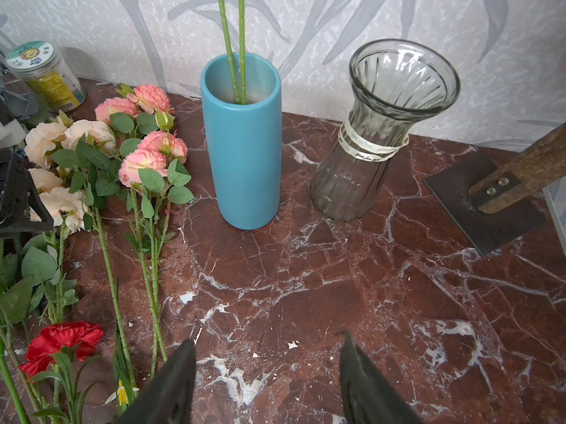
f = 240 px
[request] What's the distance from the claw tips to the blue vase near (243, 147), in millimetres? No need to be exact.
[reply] 173 mm.
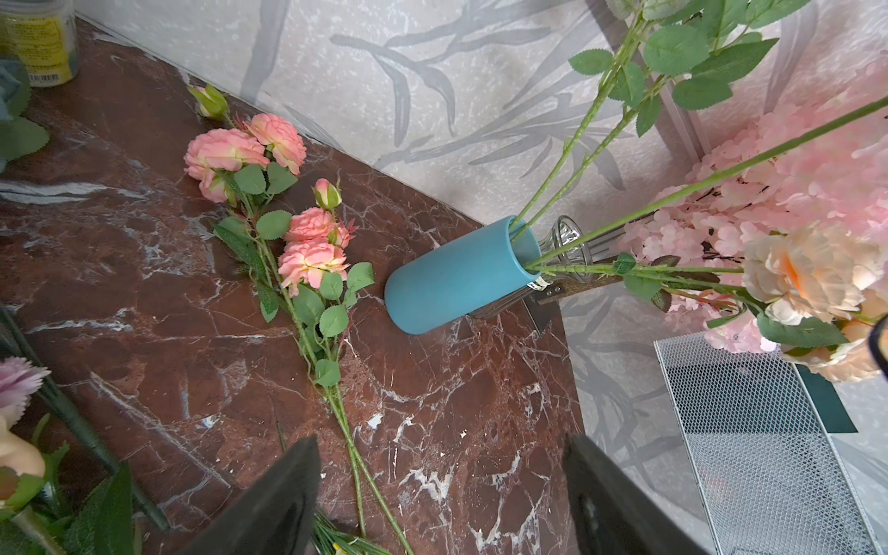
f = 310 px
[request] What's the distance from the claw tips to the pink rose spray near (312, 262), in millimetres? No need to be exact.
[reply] 285 mm.
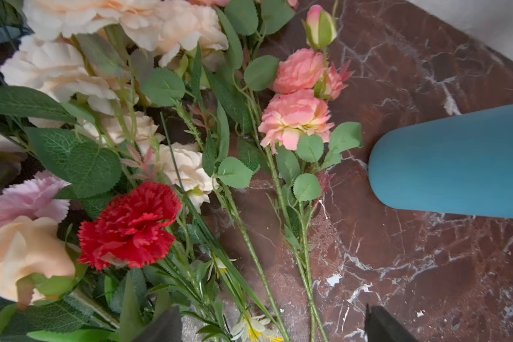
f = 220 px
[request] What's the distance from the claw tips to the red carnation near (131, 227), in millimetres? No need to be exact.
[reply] 110 mm.
